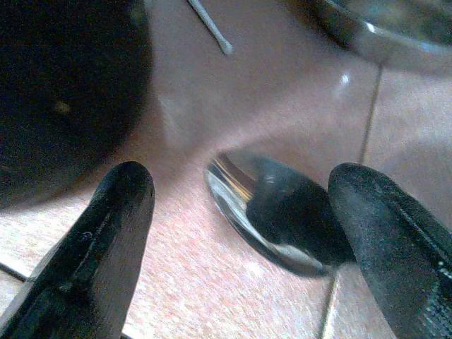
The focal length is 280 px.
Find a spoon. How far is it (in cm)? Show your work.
Location: (278, 210)
Opposite edges: (252, 247), (308, 178)
Size in pixels = √((308 − 252)² + (247 − 178)²) = 89 px
Physical size ≈ 3.8 cm
Depth = focal length × physical size ÷ size in pixels = 280 × 3.8 ÷ 89 = 12.0 cm
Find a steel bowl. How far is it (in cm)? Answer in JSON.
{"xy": [390, 42], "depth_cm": 16.1}
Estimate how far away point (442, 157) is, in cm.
15.6
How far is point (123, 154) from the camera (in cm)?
13.7
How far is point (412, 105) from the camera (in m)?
0.17
